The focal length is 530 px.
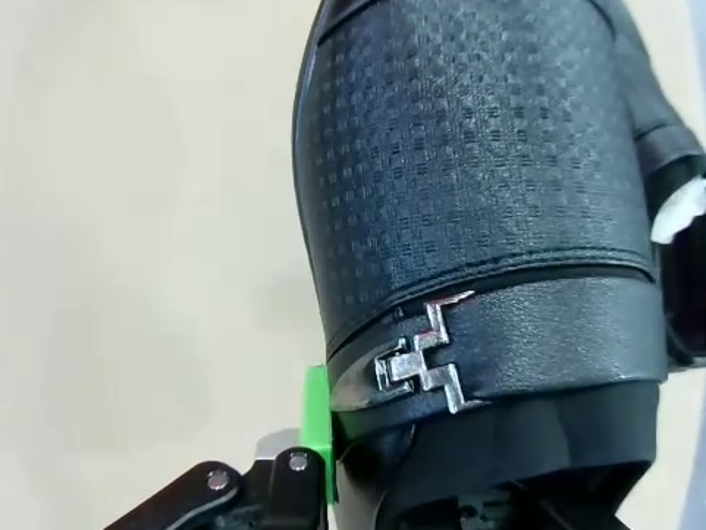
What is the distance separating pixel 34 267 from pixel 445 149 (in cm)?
28.9

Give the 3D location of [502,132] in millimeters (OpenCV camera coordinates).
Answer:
(27, -23, 90)

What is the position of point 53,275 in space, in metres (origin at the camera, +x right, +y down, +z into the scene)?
(-0.183, 0.007, 0.289)

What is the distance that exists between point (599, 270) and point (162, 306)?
26.7cm

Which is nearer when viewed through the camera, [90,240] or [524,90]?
[524,90]

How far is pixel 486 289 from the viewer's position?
0.087 metres

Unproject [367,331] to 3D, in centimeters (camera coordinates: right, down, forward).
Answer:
(0.3, 1.2, 9.6)

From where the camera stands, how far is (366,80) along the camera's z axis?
96mm

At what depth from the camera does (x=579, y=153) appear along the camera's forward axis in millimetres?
90

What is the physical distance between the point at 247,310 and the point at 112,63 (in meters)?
0.171

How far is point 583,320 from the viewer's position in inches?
3.30

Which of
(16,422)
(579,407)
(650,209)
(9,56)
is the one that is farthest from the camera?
(16,422)

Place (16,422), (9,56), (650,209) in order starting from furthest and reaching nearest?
1. (16,422)
2. (9,56)
3. (650,209)

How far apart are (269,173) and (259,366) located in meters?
0.115

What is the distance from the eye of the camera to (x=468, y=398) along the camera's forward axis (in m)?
0.084

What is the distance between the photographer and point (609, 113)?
9.4cm

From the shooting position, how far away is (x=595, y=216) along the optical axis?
0.290 ft

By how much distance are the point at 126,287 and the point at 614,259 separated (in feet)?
0.909

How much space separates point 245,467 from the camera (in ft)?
1.046

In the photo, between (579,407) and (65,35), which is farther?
(65,35)

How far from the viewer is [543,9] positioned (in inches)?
3.60

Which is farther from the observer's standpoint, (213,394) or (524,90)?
(213,394)

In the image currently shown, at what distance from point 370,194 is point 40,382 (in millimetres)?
297
